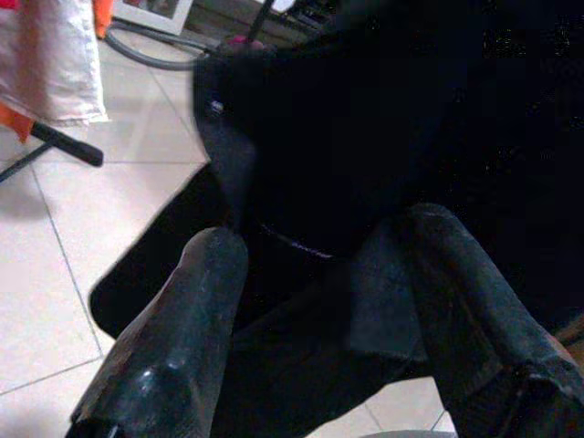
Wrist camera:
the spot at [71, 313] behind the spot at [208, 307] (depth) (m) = 0.65
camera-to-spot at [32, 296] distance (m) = 0.70
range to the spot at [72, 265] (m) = 0.78
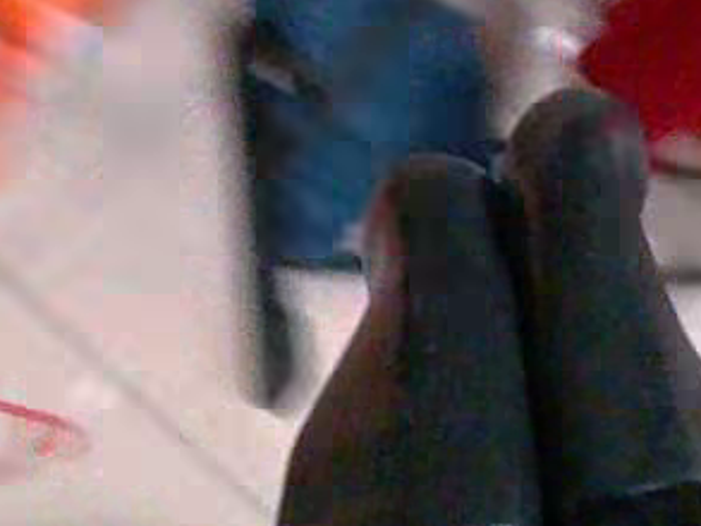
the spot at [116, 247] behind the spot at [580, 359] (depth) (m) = 0.73
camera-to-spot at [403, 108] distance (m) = 0.88
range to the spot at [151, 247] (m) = 0.80
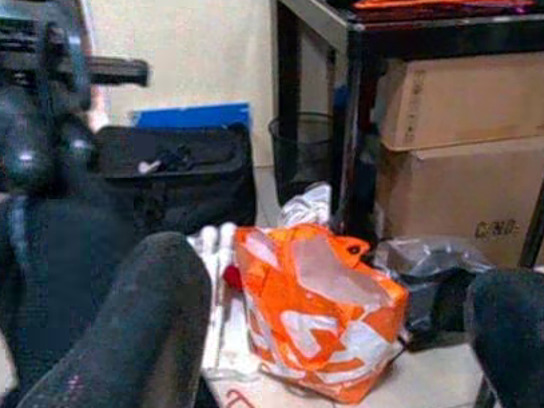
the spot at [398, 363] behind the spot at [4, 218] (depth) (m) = 0.90
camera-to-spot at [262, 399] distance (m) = 1.09
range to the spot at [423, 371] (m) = 1.11
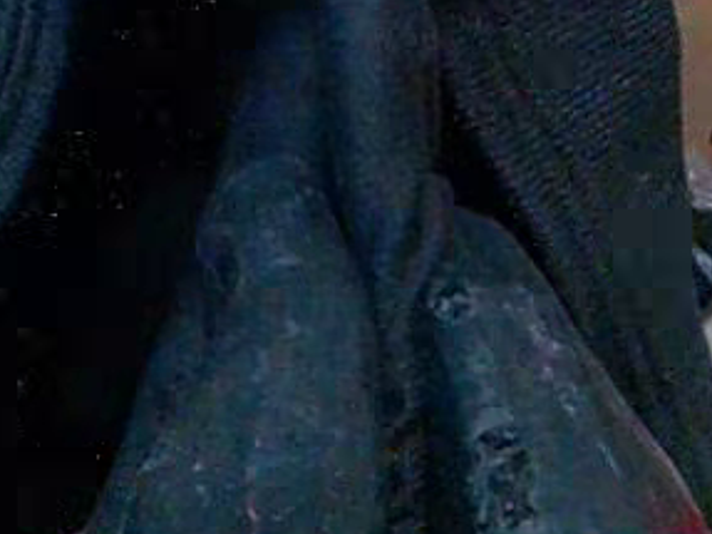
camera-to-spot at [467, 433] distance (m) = 0.06
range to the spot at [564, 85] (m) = 0.10
